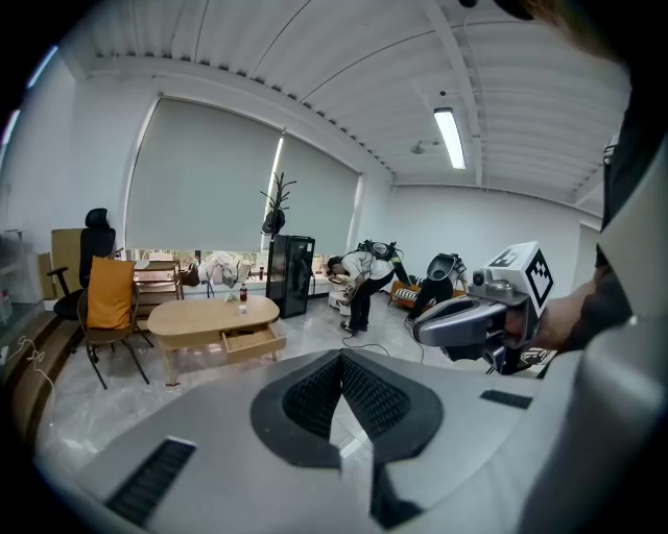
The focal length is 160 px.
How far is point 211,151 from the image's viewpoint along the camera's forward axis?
1.308 m

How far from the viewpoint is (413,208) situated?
3.142 metres

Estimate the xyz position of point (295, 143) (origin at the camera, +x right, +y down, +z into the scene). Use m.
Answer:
(-0.604, -1.888, 1.950)

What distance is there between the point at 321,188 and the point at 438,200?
2375 millimetres

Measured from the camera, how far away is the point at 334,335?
179.0 centimetres

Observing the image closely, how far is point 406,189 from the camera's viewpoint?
3231 mm

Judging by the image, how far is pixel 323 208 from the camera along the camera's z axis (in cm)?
258.6

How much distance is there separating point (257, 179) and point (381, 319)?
270.1 cm

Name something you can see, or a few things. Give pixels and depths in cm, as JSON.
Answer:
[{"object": "table", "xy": [199, 316], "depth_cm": 87.7}]

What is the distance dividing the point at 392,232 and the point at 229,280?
3321 millimetres

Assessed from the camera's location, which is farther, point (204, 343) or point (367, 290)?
point (367, 290)

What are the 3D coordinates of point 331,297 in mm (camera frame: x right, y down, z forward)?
(-80, 472, 2539)

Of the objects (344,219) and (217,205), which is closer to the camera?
(217,205)

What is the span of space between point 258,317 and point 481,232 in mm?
3612

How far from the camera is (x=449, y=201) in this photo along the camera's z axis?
2615mm

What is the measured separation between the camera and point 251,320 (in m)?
1.017

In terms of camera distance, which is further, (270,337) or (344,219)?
(344,219)

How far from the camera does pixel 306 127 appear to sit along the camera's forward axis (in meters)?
1.862
